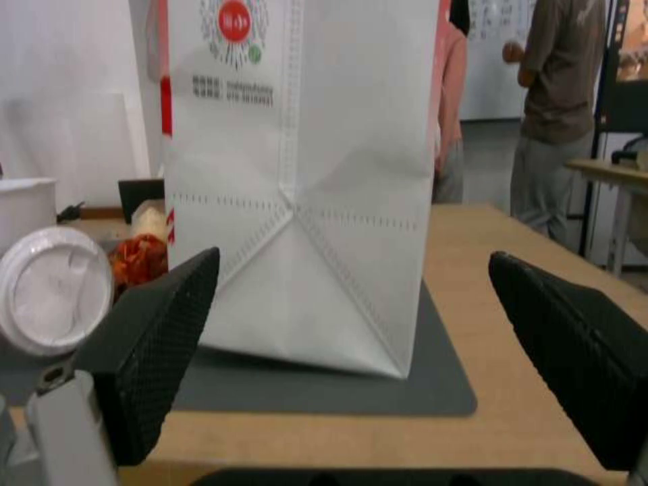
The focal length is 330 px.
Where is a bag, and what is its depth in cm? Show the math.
Location: (303, 202)
Opposite edges: (164, 181), (430, 190)
Span in the image = √((430 − 164)² + (190 − 181)²) = 266 px
Actual span ≈ 18.6 cm
Depth = focal length × actual span ÷ span in the image = 330 × 18.6 ÷ 266 = 23.1 cm
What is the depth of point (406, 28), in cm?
20.2
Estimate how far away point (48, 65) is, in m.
0.807
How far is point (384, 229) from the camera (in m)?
0.225
